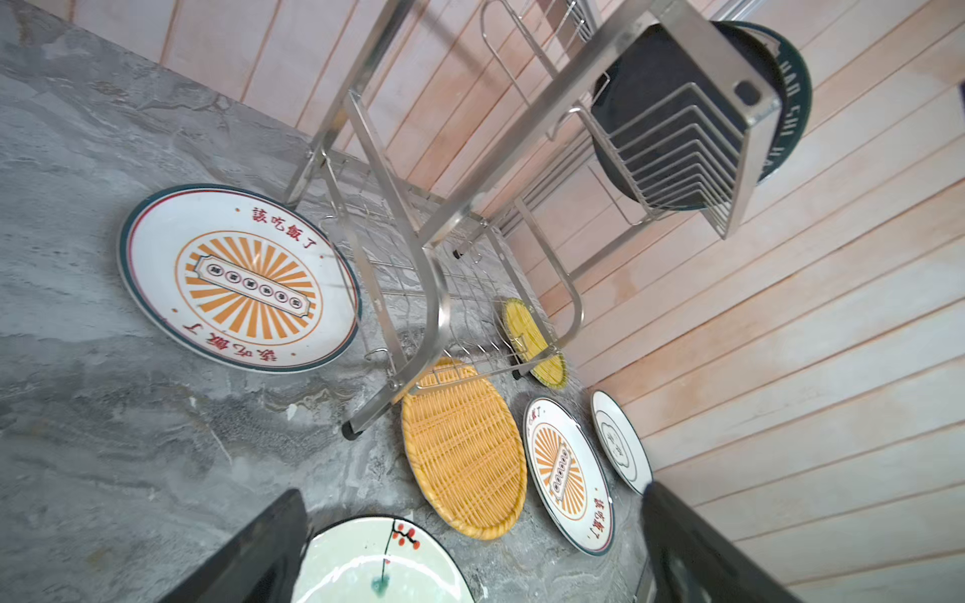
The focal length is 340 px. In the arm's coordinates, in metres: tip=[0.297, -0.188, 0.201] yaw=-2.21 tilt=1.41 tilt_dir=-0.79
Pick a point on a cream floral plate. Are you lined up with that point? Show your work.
Cream floral plate: pixel (236, 275)
Where the gripper would land if it went straight down: below the picture
Offset right in the picture ≈ -0.107 m
Offset up in the picture ≈ 0.204 m
Picture right, in the arm's axes = (cos(yaw), sin(yaw)) = (cos(-2.21), sin(-2.21)) = (-0.597, -0.803)
Picture up, in the arm's axes = (-sin(yaw), cos(yaw)) = (0.803, -0.597)
Move = offset right · picture right + offset up · picture up = -0.107 · (-0.597, -0.803) + 0.204 · (0.803, -0.597) = (0.228, -0.036) m
Goal = tip + move = (0.297, -0.188) + (0.228, -0.036) = (0.525, -0.224) m
Distance to move = √(0.228² + (-0.036)²) = 0.231 m
Lined up (within 0.02 m)? 0.231 ≥ 0.02, so no
